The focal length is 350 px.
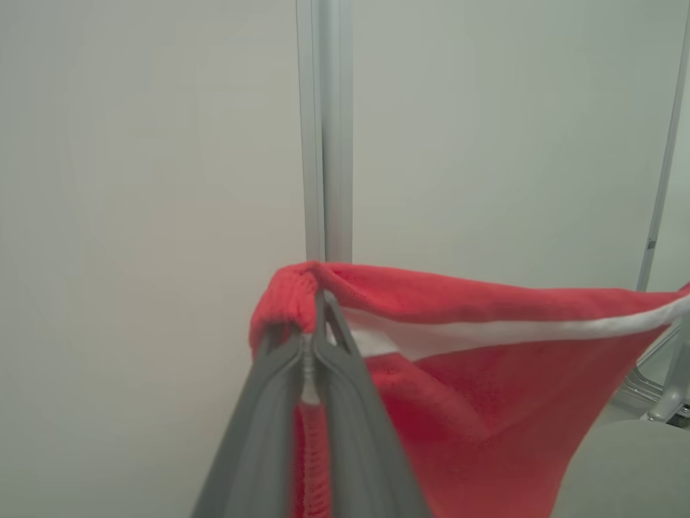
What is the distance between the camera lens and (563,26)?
0.593 m

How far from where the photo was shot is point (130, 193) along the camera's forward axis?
1.017ft

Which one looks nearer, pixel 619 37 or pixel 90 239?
pixel 90 239

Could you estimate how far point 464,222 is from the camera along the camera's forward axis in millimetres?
584

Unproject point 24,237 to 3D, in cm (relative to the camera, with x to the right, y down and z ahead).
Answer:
(-26.7, -1.8, 26.7)

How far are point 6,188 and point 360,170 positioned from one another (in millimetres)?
362

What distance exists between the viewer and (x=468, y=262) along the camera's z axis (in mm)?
611

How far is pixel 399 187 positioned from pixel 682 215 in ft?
3.025

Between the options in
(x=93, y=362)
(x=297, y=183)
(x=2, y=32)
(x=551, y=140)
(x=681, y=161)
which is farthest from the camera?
(x=681, y=161)

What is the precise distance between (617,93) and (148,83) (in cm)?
87.5

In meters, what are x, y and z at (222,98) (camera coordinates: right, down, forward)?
(-0.122, -0.161, 0.342)

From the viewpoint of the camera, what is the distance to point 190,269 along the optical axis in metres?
0.357

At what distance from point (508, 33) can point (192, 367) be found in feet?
2.054

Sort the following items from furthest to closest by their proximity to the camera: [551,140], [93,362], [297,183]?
[551,140], [297,183], [93,362]

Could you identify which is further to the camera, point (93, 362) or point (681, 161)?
point (681, 161)

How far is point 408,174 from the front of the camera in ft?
1.643

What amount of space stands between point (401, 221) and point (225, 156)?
0.263 metres

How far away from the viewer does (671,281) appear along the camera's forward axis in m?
0.992

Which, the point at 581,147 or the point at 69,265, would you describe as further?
the point at 581,147

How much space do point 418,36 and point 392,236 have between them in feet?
0.845

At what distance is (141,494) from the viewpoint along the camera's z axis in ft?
1.204

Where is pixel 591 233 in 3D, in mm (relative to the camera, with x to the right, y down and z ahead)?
(532, -56, 805)

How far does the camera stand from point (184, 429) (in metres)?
0.383
